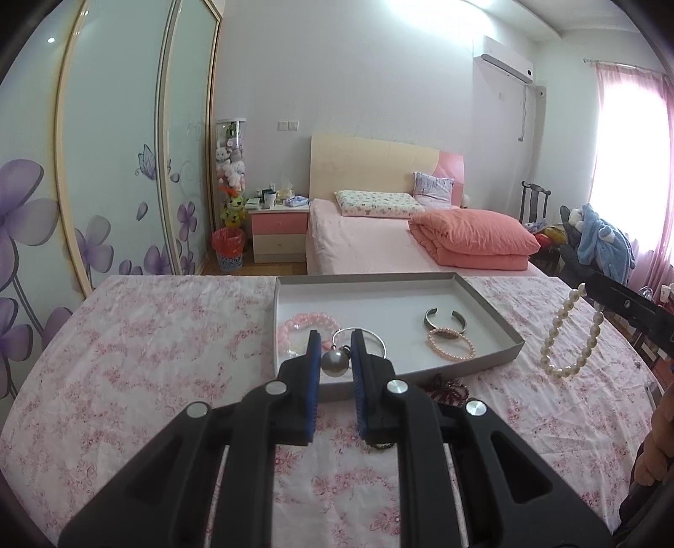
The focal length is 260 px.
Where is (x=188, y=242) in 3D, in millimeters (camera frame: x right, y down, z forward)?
(-1041, -233, 1617)

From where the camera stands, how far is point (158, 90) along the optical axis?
0.88m

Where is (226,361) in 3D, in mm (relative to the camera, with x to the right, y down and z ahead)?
(-130, 103, 277)

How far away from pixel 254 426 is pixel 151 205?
1486 millimetres

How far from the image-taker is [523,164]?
7.565 feet

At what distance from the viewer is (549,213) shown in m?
2.08

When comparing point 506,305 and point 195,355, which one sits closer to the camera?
point 195,355

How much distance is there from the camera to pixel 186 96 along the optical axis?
1219mm

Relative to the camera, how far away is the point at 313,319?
0.35 m

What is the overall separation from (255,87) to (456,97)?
1.87 meters

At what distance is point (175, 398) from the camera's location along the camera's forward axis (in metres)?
0.22

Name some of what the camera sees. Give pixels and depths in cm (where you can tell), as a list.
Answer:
- folded orange quilt (476, 237): 116.9 cm
- grey pearl bead (335, 362): 11.7 cm
- pink bead bracelet (309, 322)
- grey tray (484, 304): 37.2 cm
- bedside cabinet (277, 229): 194.7 cm
- pink floral cloth (147, 358): 25.4 cm

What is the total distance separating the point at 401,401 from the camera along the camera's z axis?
72 millimetres

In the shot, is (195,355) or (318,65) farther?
(318,65)

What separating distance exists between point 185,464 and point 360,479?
0.615 ft

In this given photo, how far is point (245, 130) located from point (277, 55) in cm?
73.8

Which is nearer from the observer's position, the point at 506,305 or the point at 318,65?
the point at 506,305

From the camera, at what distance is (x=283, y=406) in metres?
0.07
